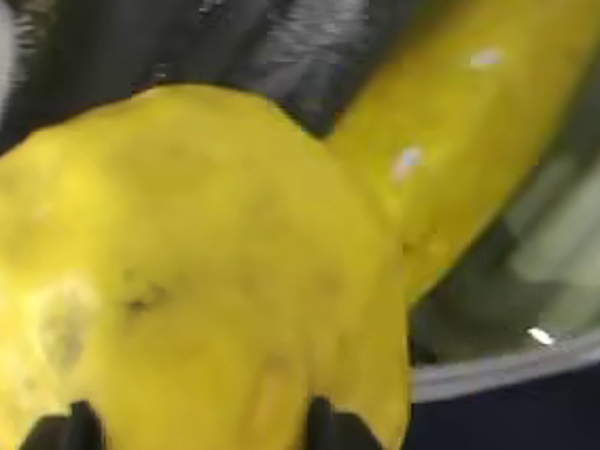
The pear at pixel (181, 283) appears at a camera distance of 114 mm.
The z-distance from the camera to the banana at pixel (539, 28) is 234 mm.
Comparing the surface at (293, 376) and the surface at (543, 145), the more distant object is the surface at (543, 145).
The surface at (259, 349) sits 112 mm from the camera.
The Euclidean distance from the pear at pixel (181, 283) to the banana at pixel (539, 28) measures 144 mm.
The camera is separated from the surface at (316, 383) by 120 mm.
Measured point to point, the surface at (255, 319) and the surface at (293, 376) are 8 mm apart.
